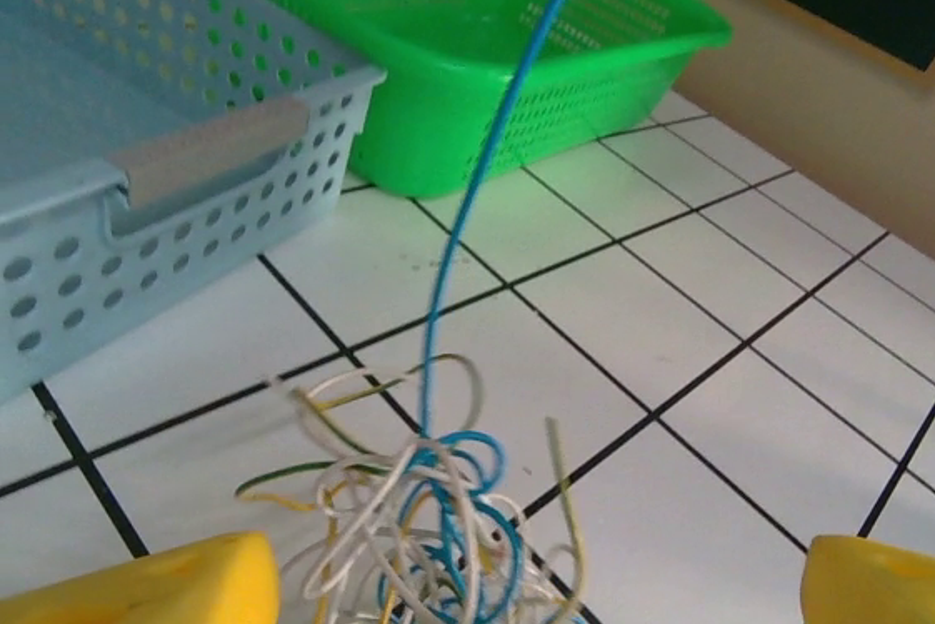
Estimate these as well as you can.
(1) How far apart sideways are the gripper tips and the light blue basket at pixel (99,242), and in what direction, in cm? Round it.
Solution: 14 cm to the left to line up with the light blue basket at pixel (99,242).
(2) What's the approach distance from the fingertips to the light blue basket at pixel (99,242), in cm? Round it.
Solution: That'd be 13 cm.
